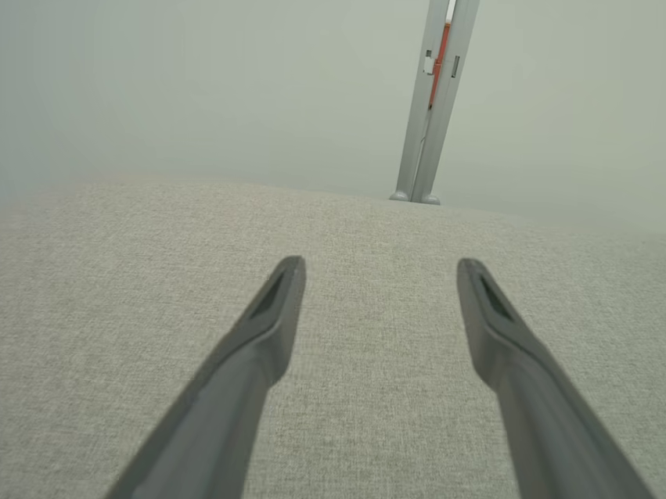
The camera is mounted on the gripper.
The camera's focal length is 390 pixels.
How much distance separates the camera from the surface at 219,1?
Around 60.2 cm.
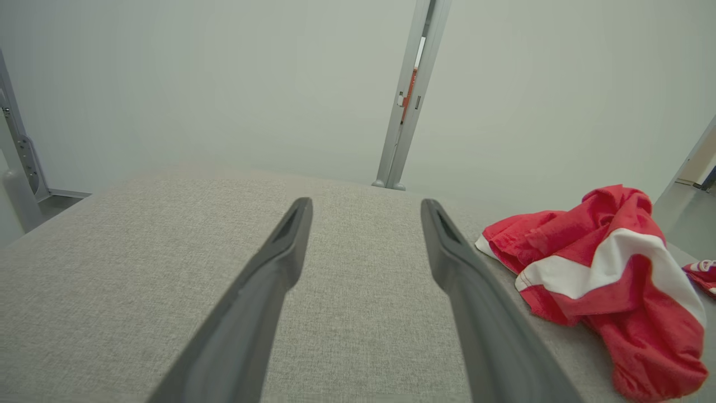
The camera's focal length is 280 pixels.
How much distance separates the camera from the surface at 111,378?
Around 16.7 cm.
